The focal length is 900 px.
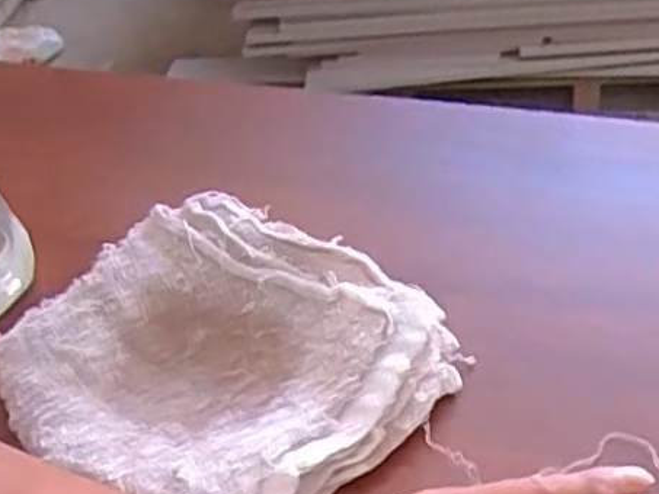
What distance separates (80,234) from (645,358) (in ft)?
0.963

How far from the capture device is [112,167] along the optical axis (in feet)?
1.690

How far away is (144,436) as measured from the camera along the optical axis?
35.5 cm

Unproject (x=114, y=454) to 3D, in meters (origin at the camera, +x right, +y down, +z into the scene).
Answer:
(-0.084, 0.081, 0.347)

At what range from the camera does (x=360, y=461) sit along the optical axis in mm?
337

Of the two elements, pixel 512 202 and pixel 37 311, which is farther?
pixel 512 202

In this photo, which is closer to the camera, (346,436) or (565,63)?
(346,436)

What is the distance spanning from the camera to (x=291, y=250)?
1.282ft

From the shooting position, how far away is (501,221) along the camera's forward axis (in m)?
0.423

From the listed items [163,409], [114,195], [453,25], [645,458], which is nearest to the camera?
[645,458]

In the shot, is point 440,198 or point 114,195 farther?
point 114,195

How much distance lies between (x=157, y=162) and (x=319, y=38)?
1499mm

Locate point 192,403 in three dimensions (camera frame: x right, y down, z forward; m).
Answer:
(-0.056, 0.065, 0.369)

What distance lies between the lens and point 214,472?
1.070 feet

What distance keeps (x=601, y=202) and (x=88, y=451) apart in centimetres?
25.3

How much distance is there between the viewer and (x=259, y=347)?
0.381 metres

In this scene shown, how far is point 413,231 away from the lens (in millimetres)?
439

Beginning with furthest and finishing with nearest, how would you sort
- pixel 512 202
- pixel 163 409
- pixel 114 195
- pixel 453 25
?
pixel 453 25
pixel 114 195
pixel 512 202
pixel 163 409

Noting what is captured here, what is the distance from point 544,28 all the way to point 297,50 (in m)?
0.519

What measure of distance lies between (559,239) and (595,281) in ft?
0.092

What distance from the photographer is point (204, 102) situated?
1.743ft

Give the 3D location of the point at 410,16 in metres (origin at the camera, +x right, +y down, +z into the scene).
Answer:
(0.166, -0.470, 1.871)

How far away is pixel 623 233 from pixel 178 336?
204 mm
